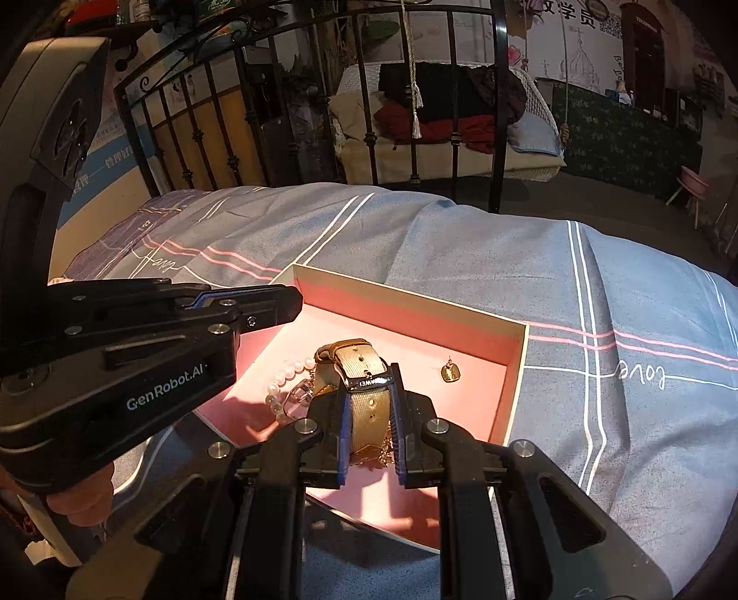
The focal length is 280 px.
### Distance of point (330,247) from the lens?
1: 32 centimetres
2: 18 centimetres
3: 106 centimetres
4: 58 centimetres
1

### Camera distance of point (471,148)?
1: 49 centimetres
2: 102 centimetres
2

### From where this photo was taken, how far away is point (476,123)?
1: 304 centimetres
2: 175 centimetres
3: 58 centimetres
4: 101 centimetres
4

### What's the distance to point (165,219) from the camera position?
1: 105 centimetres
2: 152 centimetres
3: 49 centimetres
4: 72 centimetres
3

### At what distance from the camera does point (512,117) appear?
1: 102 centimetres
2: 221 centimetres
1

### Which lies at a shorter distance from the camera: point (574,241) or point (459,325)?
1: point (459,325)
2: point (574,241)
1

